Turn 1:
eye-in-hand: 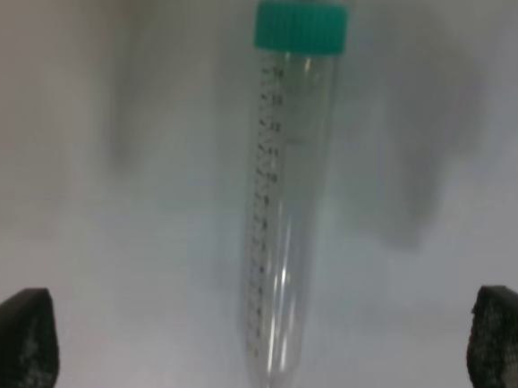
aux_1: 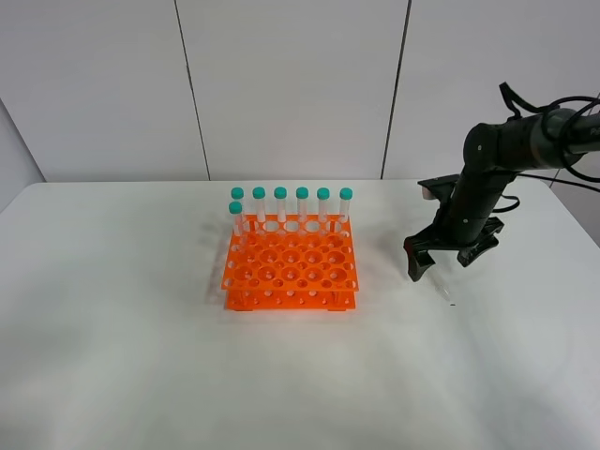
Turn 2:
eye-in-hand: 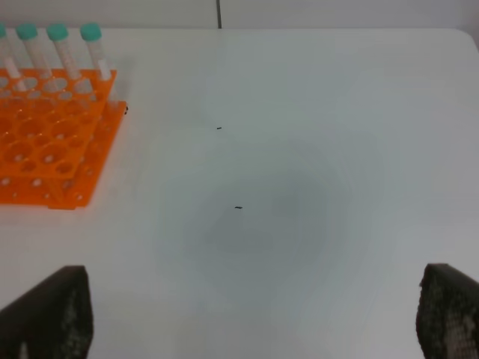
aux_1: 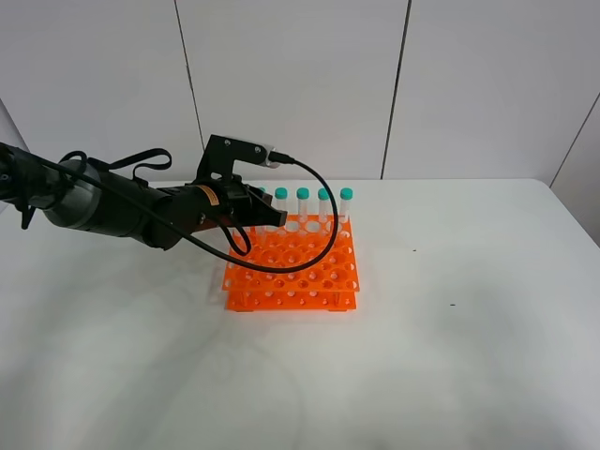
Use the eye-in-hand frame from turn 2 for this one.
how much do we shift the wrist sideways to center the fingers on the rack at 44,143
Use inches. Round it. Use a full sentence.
The side offset from the fingertips to the rack at 44,143 works out to 8 inches to the left.
